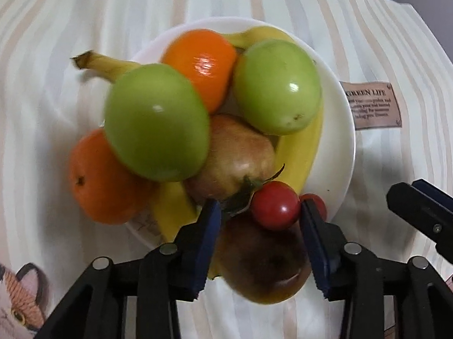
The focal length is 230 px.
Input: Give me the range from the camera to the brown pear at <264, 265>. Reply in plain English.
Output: It's 107 mm away.
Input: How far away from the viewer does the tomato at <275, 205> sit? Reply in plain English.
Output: Its depth is about 105 mm.
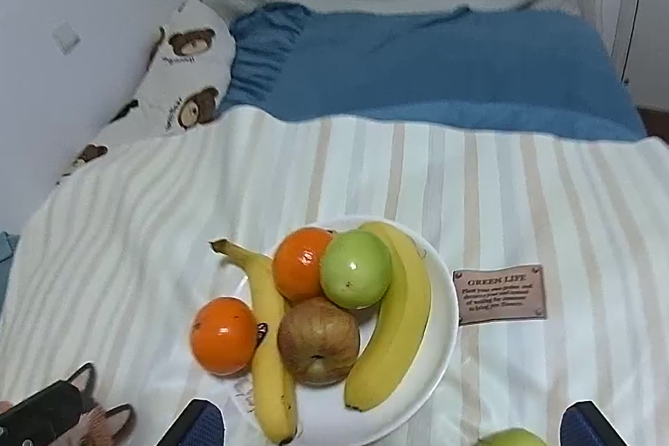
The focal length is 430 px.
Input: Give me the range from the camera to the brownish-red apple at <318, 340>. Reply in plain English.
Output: It's 286 mm away.
